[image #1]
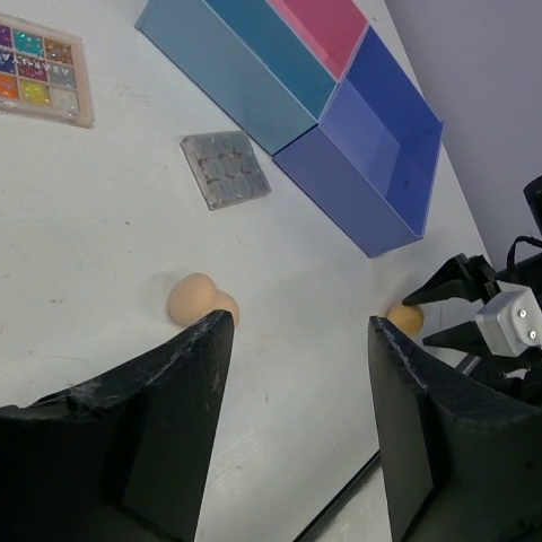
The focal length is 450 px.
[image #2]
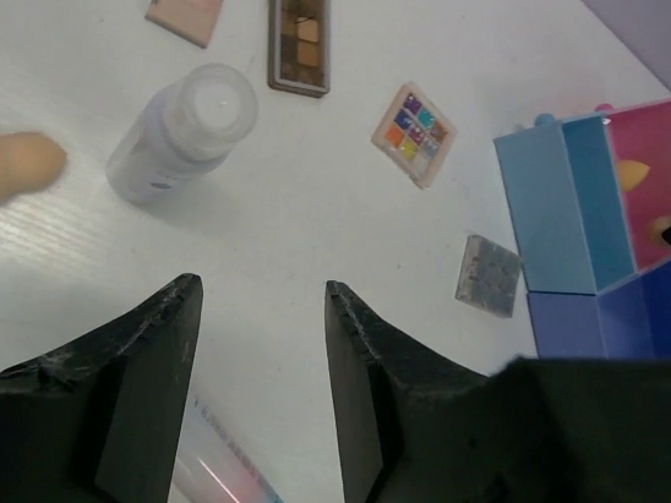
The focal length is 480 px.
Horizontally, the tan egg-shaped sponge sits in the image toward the left.
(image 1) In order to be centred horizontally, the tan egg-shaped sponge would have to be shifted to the left.
